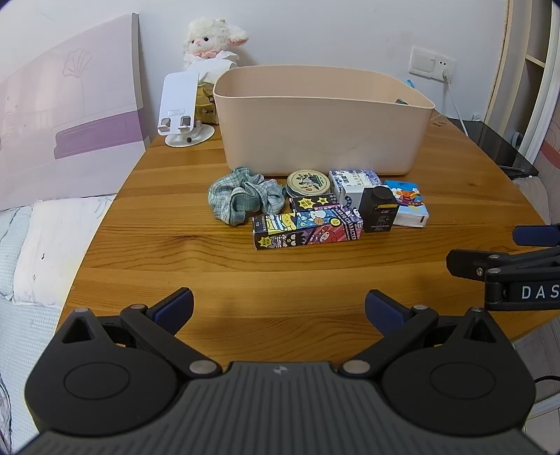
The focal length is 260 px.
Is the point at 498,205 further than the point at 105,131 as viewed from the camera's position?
No

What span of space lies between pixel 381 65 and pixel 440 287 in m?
0.673

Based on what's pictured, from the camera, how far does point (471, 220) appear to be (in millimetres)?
295

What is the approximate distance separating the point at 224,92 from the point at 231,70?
0.053 metres

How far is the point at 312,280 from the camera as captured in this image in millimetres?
236

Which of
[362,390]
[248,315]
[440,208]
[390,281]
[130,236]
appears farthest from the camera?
[440,208]

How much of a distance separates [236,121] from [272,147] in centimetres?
5.4

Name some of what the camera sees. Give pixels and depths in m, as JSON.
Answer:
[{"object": "cartoon carton", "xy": [306, 229], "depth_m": 0.252}, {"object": "table", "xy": [174, 266], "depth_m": 0.245}, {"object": "round tin", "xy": [308, 182], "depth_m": 0.305}, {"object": "beige plastic bin", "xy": [315, 136], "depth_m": 0.291}, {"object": "small black box", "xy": [379, 210], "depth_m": 0.255}, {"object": "blue-white box", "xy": [353, 182], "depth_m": 0.304}]

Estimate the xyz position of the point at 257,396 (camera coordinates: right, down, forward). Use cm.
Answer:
(-0.5, 3.7, 5.0)

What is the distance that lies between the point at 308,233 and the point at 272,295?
71mm

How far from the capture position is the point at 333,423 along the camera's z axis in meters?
0.041

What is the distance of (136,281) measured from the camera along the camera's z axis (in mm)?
229

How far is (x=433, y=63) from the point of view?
0.584 metres

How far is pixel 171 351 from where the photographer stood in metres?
0.066

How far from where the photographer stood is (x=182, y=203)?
1.019 ft

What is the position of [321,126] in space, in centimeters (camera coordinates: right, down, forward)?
(4.6, -11.7, 28.2)

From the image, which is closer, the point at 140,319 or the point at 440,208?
the point at 140,319

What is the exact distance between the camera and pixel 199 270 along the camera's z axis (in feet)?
0.794
